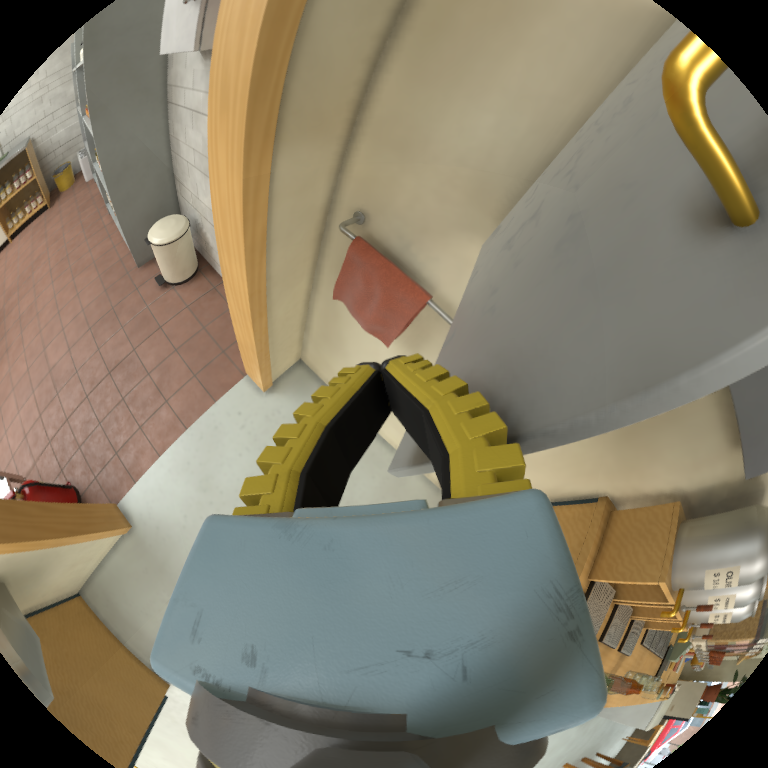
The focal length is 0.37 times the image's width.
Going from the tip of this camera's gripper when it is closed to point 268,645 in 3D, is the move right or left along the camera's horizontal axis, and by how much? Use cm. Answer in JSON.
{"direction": "left", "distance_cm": 2.0}

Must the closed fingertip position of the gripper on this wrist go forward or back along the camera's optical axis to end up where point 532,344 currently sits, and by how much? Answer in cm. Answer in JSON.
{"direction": "back", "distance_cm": 3.3}

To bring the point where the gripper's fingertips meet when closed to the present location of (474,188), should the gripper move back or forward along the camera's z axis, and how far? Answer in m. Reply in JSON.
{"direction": "forward", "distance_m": 0.253}

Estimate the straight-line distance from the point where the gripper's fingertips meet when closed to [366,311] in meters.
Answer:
0.57

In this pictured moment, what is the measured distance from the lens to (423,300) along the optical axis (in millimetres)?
550

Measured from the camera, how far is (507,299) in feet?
0.53

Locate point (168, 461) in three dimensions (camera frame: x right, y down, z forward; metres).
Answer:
(-1.010, 0.363, 1.019)

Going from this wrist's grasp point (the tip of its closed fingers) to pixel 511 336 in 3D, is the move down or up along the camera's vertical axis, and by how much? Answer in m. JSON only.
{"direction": "up", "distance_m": 0.025}

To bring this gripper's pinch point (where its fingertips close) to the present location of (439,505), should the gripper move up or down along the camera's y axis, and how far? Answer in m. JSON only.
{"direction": "down", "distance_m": 0.026}

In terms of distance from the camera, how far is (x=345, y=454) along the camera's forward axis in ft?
0.35

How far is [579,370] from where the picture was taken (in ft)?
0.24

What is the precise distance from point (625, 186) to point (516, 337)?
100 millimetres

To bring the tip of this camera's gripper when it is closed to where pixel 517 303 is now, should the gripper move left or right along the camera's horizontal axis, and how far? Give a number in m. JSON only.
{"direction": "right", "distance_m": 0.074}

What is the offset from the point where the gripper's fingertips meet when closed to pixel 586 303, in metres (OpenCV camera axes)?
(0.073, -0.031, -0.059)

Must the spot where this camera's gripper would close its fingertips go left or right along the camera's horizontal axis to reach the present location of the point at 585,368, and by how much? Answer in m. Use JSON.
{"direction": "right", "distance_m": 0.059}

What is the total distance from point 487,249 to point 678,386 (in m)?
0.32

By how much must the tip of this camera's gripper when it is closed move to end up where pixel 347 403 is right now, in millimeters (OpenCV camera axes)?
(-16, 6, -30)

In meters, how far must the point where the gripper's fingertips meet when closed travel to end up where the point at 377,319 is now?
0.55

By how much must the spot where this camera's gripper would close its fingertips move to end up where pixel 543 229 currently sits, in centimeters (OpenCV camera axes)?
(11.1, -11.0, 1.6)

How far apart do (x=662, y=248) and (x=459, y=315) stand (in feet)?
0.70
